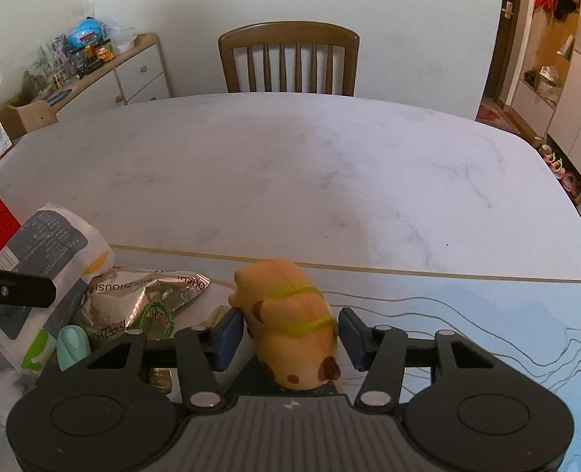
Question: In terms of distance to the camera, which is greater: the surface at (470, 131) or the white marble table @ (332, 172)? Reply in plain English.
Answer: Comparing the surface at (470, 131) with the white marble table @ (332, 172), the object at greater depth is the surface at (470, 131).

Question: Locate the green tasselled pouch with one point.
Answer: This photo doesn't show any green tasselled pouch.

Question: Where in the image do you see a wooden chair, and how far from the camera (in cm)?
Answer: (289, 33), 73 cm

Question: What's the depth of the crumpled silver foil bag @ (150, 292) in this frame, in cm? Reply in plain English.
Answer: The z-distance from the camera to the crumpled silver foil bag @ (150, 292) is 16 cm.

Question: Checking: how far is the surface at (178, 111) from my camera right now, in cm? Reply in plain English.
Answer: The distance from the camera to the surface at (178, 111) is 38 cm.

